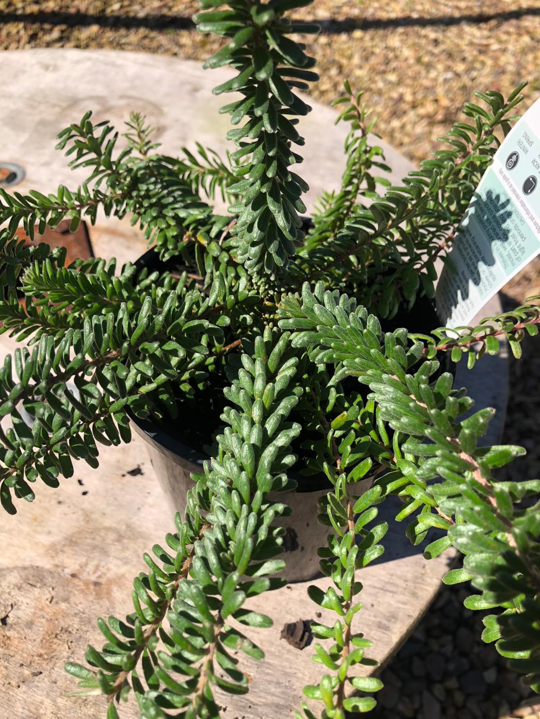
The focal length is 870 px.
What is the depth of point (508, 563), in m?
0.251
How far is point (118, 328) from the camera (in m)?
0.328
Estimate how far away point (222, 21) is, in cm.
28.0
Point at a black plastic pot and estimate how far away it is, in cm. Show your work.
Pixel: (298, 499)
Edge pixels: (171, 503), (436, 324)
Span in pixels = sqrt((436 - 171)^2 + (503 - 324)^2) = 320 px
True span ≈ 14.1 cm
Distance = focal length * true span / span in pixels = 870 * 14.1 / 320 = 38.3 cm
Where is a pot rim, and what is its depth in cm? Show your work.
Pixel: (196, 456)
Edge pixels: (136, 260), (294, 490)
Span in pixels = sqrt((294 - 136)^2 + (490 - 260)^2) = 279 px
True span ≈ 11.3 cm
Distance = focal length * true span / span in pixels = 870 * 11.3 / 279 = 35.2 cm
